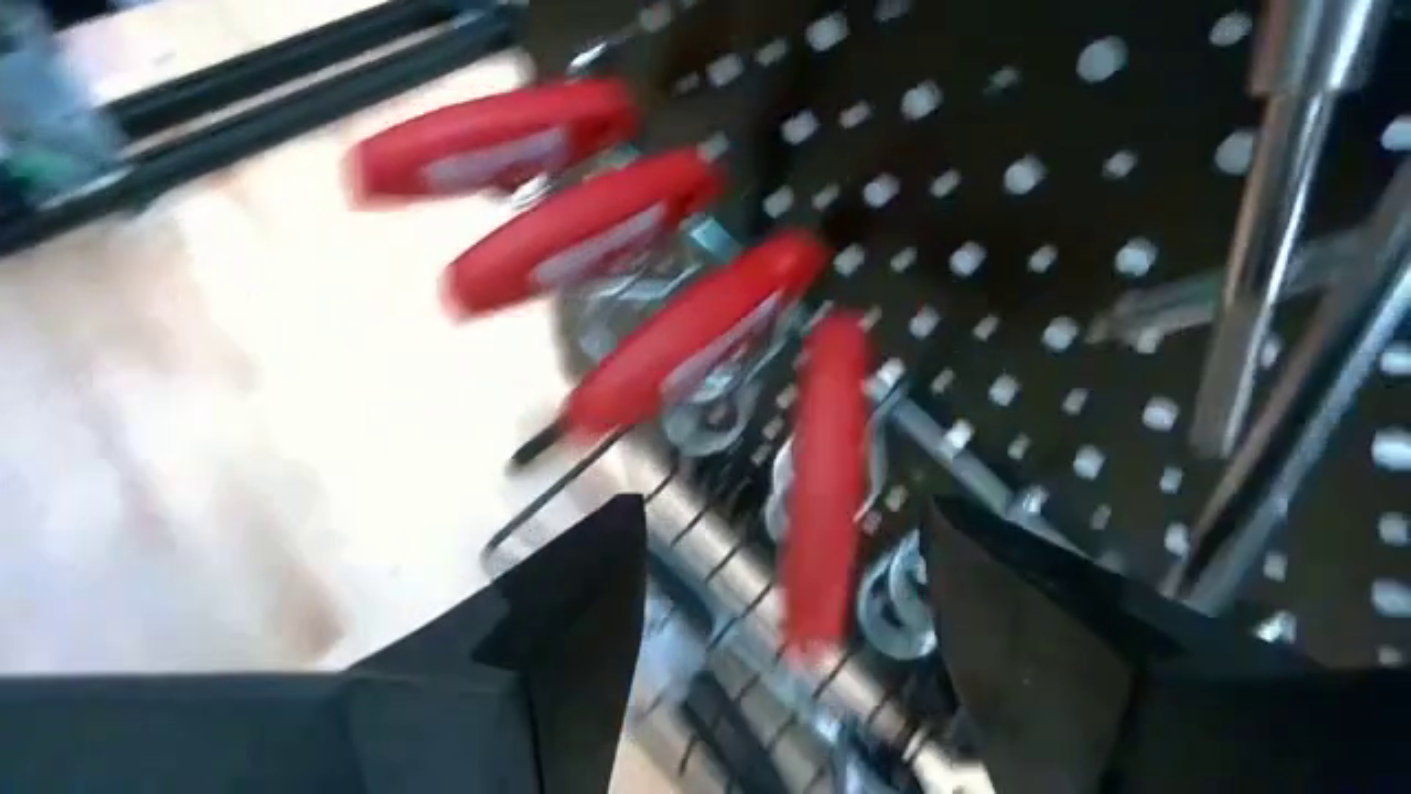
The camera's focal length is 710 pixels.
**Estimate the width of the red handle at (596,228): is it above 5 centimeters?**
nope

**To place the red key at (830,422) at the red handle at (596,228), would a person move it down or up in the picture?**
up

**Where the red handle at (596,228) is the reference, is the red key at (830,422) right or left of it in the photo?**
right

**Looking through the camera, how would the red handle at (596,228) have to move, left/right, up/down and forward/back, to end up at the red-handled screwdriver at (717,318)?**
right: 2.9 centimeters, then down: 2.3 centimeters, then back: 1.1 centimeters

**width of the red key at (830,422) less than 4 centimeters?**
yep

